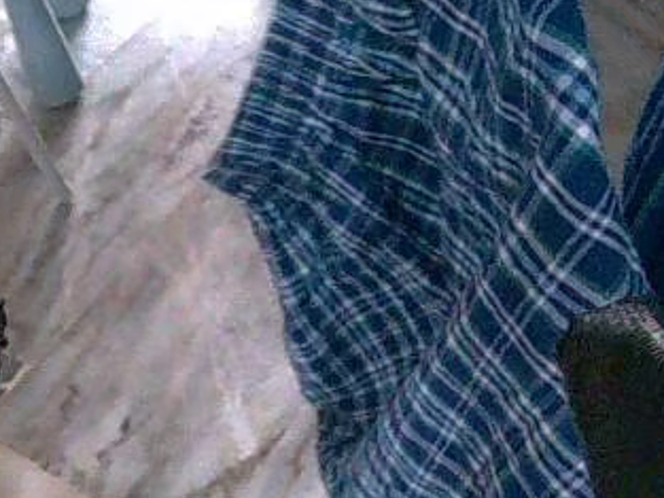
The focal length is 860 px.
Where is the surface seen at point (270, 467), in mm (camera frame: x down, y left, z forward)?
(219, 62, 854)

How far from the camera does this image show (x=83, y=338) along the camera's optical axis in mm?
967

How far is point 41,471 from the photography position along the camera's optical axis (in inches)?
33.69

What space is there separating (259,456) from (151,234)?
1.131 ft

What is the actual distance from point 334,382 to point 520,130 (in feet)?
0.748

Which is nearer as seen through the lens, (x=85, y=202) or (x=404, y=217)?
(x=404, y=217)

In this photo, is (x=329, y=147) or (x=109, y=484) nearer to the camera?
(x=329, y=147)

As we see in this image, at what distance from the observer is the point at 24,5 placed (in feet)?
3.743

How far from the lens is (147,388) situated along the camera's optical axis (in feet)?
3.013

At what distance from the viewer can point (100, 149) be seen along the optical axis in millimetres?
1180

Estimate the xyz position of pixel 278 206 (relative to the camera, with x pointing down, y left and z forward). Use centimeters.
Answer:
(-1.9, 2.6, 40.4)

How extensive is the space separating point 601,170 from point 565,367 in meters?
0.122

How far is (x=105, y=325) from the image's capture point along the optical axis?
977 mm

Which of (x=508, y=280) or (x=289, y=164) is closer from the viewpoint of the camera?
(x=508, y=280)

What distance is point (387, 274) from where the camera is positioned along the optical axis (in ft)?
1.356

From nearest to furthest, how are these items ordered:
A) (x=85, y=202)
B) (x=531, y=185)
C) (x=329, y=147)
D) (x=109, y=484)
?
1. (x=531, y=185)
2. (x=329, y=147)
3. (x=109, y=484)
4. (x=85, y=202)

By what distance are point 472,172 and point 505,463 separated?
0.313 ft

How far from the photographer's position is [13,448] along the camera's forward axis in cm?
87.5

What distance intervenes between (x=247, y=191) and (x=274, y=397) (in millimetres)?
539

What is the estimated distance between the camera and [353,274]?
1.371ft

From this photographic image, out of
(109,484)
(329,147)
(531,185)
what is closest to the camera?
(531,185)

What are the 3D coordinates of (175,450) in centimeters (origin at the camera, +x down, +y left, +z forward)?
(20.8, 16.2, 86.9)

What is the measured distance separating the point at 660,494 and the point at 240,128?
1.038ft
